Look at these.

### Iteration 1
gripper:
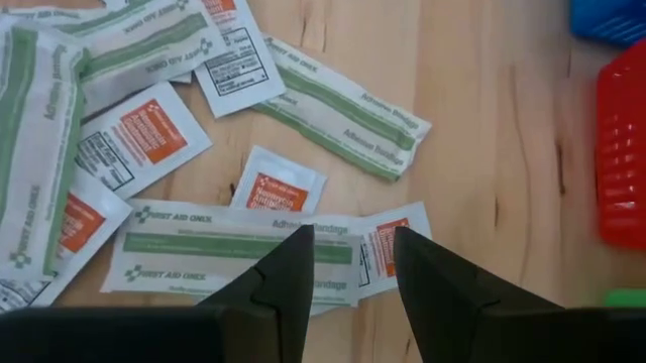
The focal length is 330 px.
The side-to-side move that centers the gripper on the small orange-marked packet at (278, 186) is 1.1 inches to the left.
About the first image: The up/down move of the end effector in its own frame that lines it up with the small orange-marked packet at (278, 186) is 0.3 inches up.

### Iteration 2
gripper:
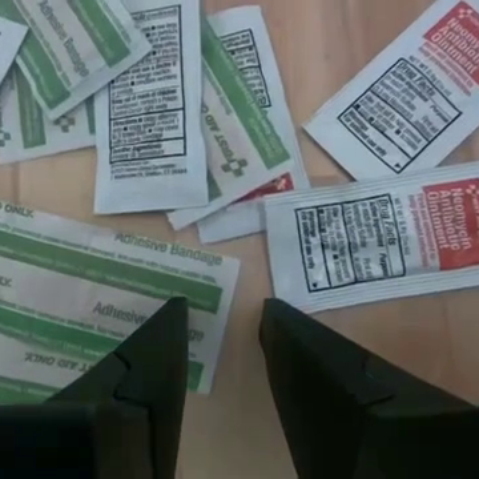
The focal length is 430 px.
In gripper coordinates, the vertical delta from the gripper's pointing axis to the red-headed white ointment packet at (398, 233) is 0.9 inches up.

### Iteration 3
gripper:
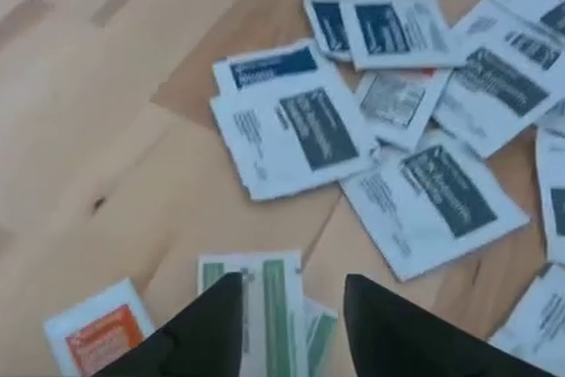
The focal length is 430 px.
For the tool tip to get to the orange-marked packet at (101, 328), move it 2.4 inches to the left, 1.1 inches down and 0.9 inches forward.
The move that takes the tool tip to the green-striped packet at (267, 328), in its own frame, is 0.3 inches to the left, 1.1 inches down and 0.9 inches forward.

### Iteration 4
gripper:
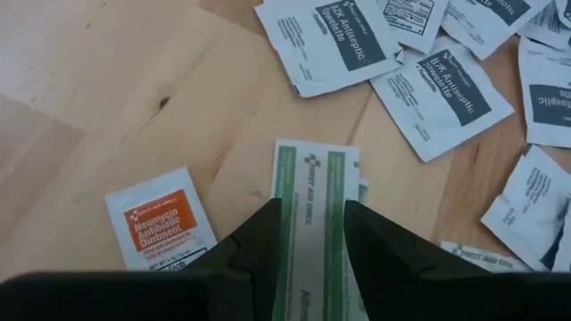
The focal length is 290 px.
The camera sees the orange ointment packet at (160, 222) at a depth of 4.2 inches.
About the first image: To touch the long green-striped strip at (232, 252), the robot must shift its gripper 1.8 inches to the left, 0.5 inches down and 0.5 inches forward.

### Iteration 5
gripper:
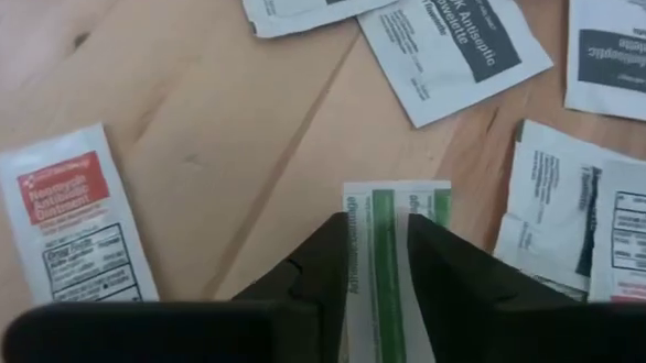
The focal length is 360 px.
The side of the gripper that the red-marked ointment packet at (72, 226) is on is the left.
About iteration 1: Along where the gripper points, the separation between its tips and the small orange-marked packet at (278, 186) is 1.1 inches.
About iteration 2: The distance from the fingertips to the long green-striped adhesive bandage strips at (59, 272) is 1.7 inches.
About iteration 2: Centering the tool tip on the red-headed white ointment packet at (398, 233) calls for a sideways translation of 1.5 inches to the right.
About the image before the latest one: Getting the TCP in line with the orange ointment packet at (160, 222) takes 2.3 inches to the left and 0.1 inches down.
